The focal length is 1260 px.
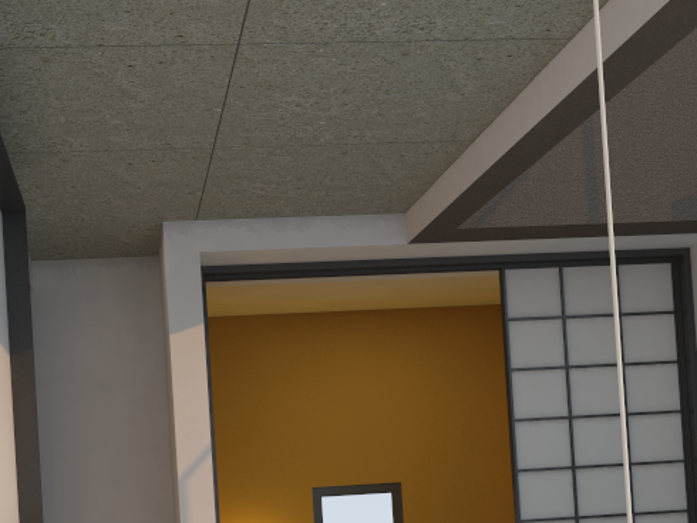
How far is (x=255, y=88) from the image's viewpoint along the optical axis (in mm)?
4122

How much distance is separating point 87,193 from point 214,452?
1560mm

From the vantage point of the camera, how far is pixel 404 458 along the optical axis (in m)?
9.06

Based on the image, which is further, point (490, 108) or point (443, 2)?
point (490, 108)

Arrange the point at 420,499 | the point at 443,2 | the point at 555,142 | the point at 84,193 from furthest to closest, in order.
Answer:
the point at 420,499 > the point at 84,193 > the point at 555,142 > the point at 443,2

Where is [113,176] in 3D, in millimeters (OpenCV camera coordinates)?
(-930, -330, 5033)

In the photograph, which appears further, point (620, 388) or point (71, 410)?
point (71, 410)

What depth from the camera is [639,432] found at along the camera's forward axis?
6578 millimetres

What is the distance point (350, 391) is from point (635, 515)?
3.02 metres

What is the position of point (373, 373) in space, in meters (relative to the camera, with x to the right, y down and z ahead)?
(0.18, 0.81, 9.14)

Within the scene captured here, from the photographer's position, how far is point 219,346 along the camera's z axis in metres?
8.99

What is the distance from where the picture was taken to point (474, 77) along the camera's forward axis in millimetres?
4184

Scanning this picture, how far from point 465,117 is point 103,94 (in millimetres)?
1307

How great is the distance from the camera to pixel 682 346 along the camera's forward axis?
6673 mm

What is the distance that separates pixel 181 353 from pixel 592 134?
213 cm

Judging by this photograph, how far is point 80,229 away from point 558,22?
2.87 meters

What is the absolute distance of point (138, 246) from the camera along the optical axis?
6.38 meters

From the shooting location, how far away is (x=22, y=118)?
13.9 feet

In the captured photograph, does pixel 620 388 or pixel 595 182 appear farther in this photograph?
pixel 595 182

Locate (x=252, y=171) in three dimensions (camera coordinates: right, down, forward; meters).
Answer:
(-0.38, -0.35, 5.11)

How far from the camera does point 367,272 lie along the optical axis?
646 centimetres

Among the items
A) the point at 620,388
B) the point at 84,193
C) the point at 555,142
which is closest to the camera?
the point at 620,388

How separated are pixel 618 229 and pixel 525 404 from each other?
103 centimetres
